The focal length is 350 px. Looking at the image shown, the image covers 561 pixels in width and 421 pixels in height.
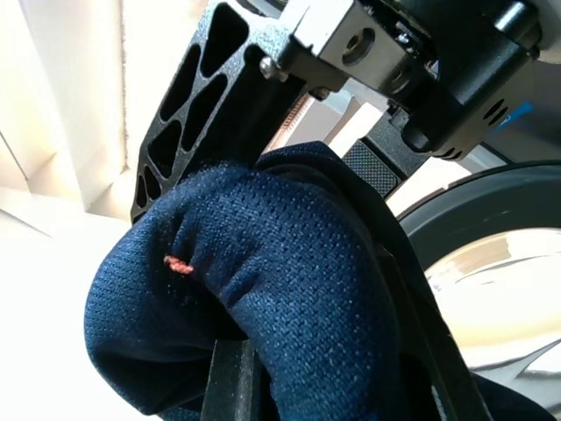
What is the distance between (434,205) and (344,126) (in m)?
0.133

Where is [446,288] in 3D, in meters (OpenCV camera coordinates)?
(0.179, 0.079, 0.364)

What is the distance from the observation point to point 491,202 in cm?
33.7

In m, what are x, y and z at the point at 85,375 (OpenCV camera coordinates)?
(-0.780, 0.651, 1.370)

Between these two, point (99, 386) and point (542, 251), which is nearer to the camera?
point (542, 251)

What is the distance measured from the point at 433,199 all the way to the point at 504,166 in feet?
0.261

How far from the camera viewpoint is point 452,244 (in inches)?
13.90

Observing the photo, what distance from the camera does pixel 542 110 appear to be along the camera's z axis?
34.1cm

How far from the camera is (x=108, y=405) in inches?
53.67

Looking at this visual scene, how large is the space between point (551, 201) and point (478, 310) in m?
0.131

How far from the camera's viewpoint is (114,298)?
8.0 cm

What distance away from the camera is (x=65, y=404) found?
4.291 ft

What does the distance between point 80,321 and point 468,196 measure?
1582 millimetres

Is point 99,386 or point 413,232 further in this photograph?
point 99,386

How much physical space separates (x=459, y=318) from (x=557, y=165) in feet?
0.603

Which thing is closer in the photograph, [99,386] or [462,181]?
[462,181]

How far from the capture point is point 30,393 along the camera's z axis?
50.30 inches

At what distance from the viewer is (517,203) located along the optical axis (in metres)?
0.335

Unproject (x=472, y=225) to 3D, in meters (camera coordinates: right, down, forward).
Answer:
(0.196, 0.012, 0.346)

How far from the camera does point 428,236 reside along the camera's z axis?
35.4 centimetres

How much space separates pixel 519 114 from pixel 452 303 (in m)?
0.208
